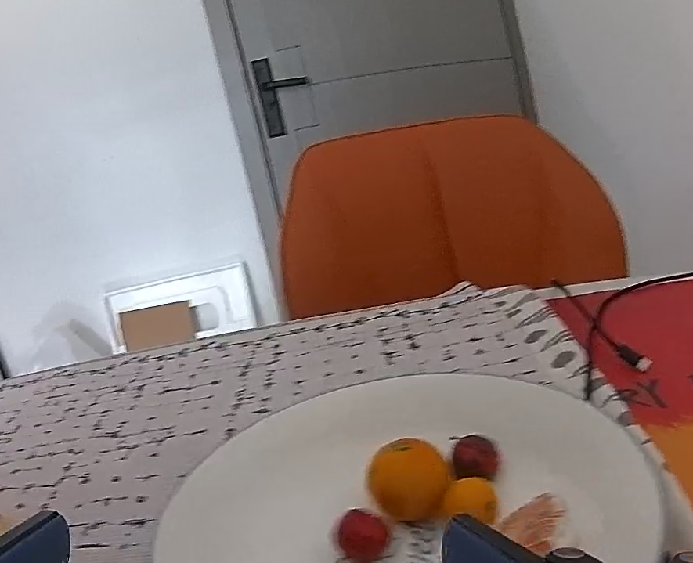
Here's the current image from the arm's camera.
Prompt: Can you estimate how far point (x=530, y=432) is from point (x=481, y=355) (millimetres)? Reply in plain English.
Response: 146 millimeters or so.

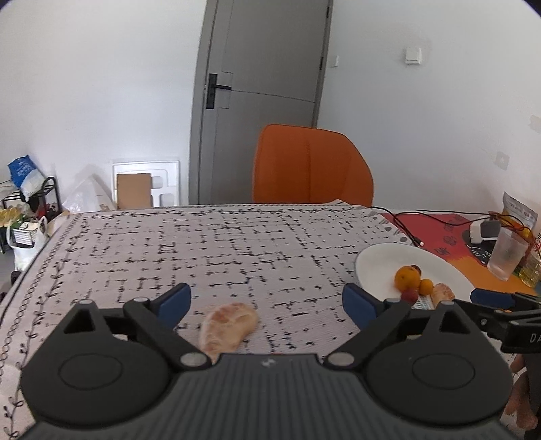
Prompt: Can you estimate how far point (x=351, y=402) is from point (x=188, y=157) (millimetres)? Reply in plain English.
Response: 1698 millimeters or so.

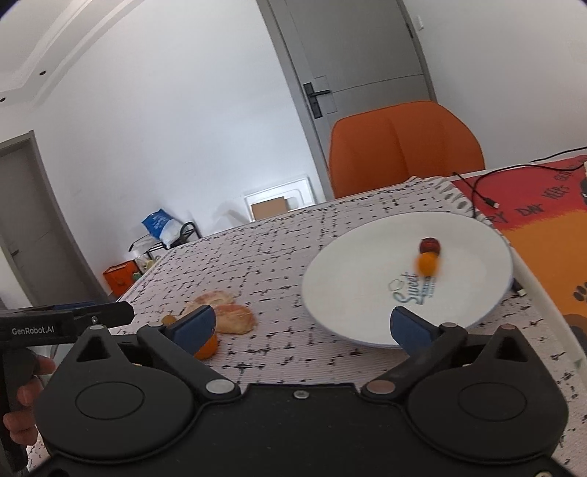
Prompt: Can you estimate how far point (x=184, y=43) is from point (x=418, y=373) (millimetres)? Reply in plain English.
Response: 2143 millimeters or so.

